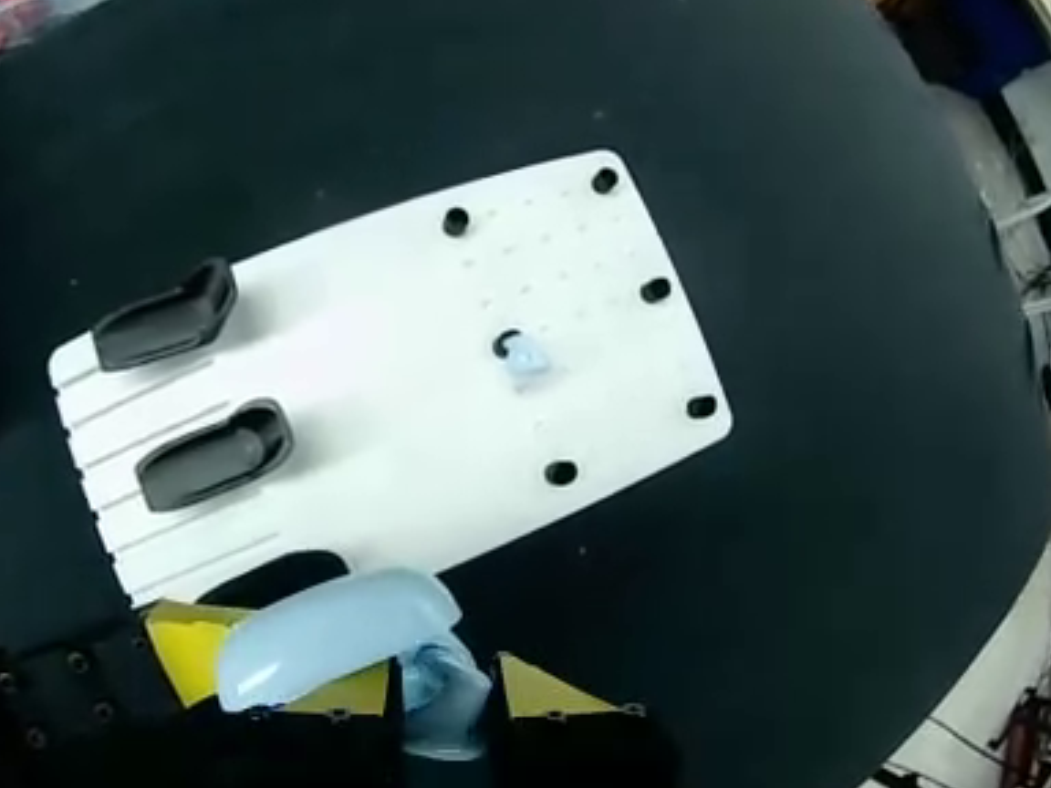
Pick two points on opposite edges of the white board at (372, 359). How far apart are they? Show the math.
Physical span ≈ 15.8 cm
Endpoints: (325, 232), (450, 565)
Apparent span = √((450 − 325)² + (565 − 232)²) = 356 px
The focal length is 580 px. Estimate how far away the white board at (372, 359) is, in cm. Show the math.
Distance from the camera = focal length × physical span / apparent span = 580 × 15.8 / 356 = 25.7 cm
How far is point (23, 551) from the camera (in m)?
0.222
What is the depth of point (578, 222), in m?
0.260
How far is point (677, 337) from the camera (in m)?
0.265
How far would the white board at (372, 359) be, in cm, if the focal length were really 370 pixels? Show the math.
Distance from the camera = focal length × physical span / apparent span = 370 × 15.8 / 356 = 16.4 cm
